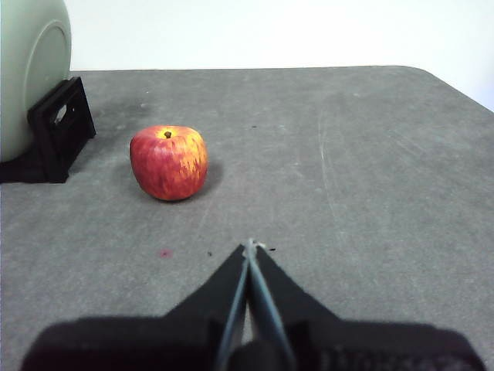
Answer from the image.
forward gap from the fingertips along the gripper's pointing direction to the apple:
0.185 metres
lateral correction for the apple:
Left: 0.075 metres
